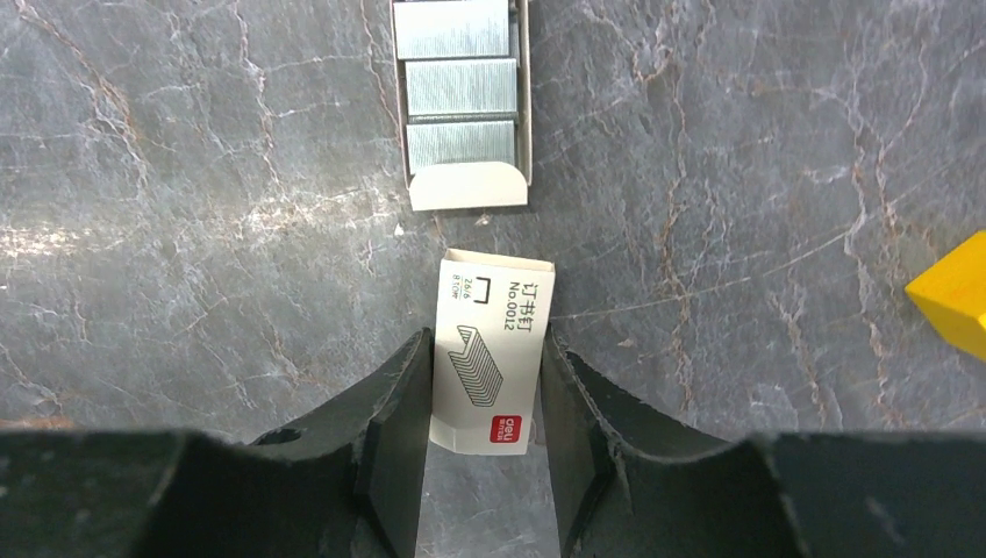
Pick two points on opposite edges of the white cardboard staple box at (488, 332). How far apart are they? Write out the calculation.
Real span ≈ 5.6 cm
Edges: (473, 453), (499, 256)
Span in the image = √((499 − 473)² + (453 − 256)²) = 199 px
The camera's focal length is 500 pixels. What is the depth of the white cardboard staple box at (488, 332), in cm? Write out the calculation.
Distance from the camera = focal length × real span ÷ span in the image = 500 × 5.6 ÷ 199 = 14.1 cm
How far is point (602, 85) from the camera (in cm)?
13.1
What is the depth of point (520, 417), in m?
0.139
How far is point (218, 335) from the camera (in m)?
0.154
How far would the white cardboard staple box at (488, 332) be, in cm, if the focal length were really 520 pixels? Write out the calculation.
Distance from the camera = focal length × real span ÷ span in the image = 520 × 5.6 ÷ 199 = 14.6 cm
